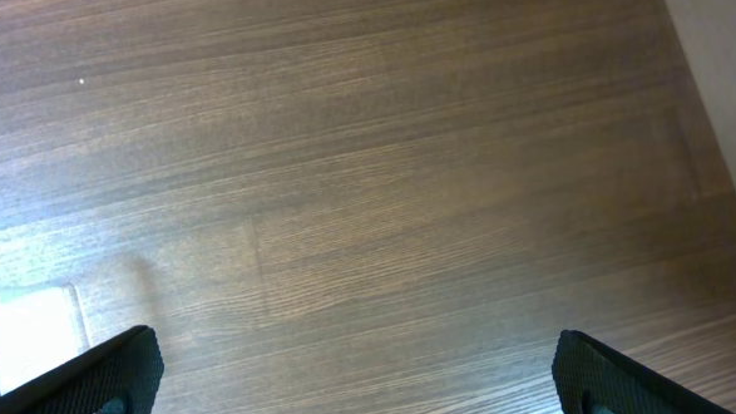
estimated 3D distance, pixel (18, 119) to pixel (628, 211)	0.615 m
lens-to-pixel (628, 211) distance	0.418 m
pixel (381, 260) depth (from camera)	0.395 m
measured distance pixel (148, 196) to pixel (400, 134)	0.253 m
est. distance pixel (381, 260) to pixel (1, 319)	0.355 m
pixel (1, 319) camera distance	0.365 m
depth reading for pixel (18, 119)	0.384 m
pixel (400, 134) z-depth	0.409 m
